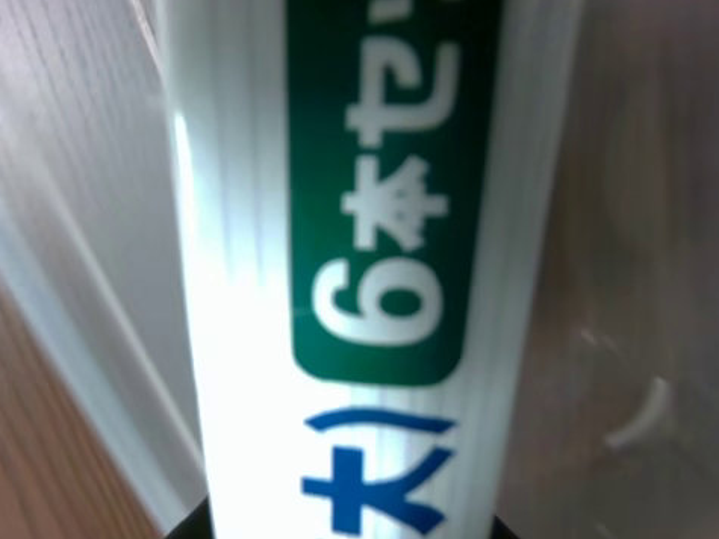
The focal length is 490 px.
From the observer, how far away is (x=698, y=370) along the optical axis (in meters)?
0.227

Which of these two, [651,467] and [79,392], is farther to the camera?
[651,467]

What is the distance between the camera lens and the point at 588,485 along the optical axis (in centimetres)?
24.7

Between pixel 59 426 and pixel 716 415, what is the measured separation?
0.974 ft

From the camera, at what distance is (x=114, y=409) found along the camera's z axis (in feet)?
0.653

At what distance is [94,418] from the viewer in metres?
0.199

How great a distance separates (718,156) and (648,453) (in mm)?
142

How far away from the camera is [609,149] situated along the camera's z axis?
0.598 feet

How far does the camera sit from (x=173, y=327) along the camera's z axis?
188 mm

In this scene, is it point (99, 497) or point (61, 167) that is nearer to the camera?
point (61, 167)

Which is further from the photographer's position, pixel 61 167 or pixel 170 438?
pixel 170 438

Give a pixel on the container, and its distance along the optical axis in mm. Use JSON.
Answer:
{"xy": [68, 300], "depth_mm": 179}

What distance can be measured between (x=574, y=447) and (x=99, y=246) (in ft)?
0.739

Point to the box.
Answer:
[354, 268]

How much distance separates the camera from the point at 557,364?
0.217 meters

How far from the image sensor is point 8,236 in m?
0.167

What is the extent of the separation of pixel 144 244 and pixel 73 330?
0.047 meters

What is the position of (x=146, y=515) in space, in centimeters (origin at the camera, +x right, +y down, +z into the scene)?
(-9.9, 11.4, 22.3)

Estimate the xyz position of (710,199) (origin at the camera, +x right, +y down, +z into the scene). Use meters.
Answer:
(0.135, -0.027, 0.195)
